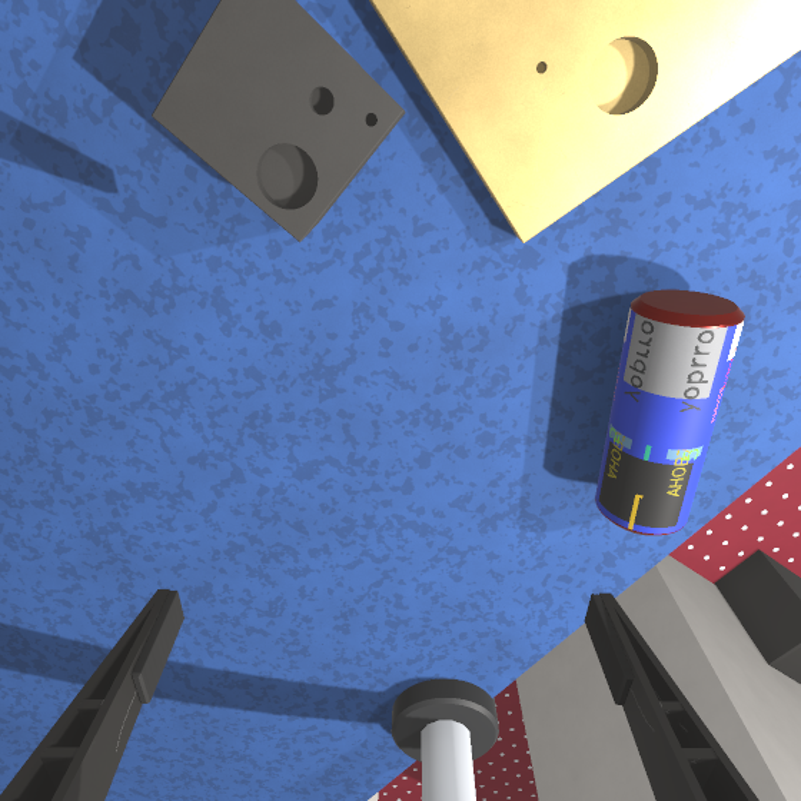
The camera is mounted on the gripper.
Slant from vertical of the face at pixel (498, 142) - 90°
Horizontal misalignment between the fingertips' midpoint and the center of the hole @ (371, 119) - 108 mm
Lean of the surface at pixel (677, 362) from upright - 66°
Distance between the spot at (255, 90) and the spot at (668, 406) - 239 mm
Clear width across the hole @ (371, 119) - 5 mm
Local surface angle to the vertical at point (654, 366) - 45°
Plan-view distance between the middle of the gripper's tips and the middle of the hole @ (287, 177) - 97 mm
